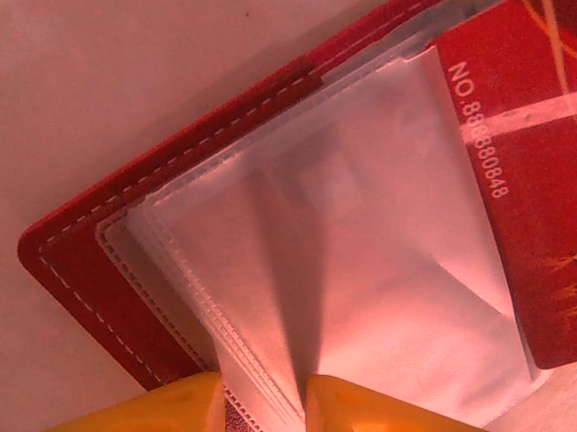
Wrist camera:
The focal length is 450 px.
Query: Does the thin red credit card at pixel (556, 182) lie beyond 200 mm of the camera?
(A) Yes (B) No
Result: (B) No
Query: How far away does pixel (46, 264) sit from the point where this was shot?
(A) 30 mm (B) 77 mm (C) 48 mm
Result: (B) 77 mm
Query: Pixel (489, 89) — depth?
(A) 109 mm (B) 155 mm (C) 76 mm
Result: (C) 76 mm
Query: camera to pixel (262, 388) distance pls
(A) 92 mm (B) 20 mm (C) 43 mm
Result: (A) 92 mm
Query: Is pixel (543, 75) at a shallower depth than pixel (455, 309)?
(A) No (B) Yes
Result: (B) Yes
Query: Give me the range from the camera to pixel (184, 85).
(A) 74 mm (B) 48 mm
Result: (A) 74 mm
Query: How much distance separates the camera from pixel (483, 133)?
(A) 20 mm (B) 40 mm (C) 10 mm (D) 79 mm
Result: (D) 79 mm
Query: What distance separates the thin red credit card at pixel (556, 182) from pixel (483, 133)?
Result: 17 mm
